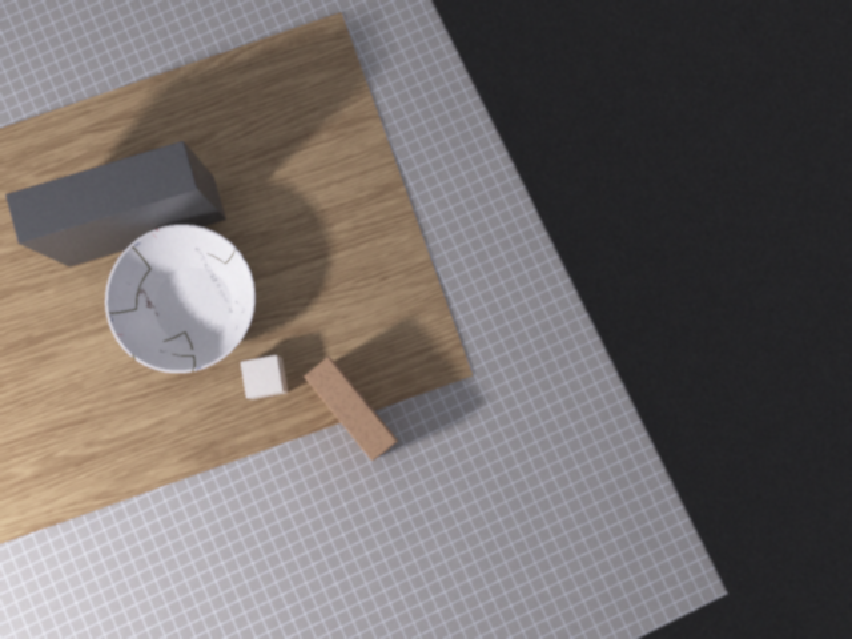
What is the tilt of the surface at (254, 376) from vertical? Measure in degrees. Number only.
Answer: 90
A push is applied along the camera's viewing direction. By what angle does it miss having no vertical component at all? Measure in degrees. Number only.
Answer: 84
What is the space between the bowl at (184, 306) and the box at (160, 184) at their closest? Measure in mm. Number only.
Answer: 5
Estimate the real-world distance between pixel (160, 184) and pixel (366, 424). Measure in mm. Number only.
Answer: 301
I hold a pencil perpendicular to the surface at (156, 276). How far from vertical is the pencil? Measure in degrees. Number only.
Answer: 49
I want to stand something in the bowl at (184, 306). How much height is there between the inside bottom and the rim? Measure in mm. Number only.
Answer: 56
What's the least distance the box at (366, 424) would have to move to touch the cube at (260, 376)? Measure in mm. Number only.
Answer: 26
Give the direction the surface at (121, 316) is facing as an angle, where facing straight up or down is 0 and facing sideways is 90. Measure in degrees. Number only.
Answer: 65
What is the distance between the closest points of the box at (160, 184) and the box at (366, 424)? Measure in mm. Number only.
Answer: 191
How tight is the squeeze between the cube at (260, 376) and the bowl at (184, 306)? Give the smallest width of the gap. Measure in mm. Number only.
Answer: 16
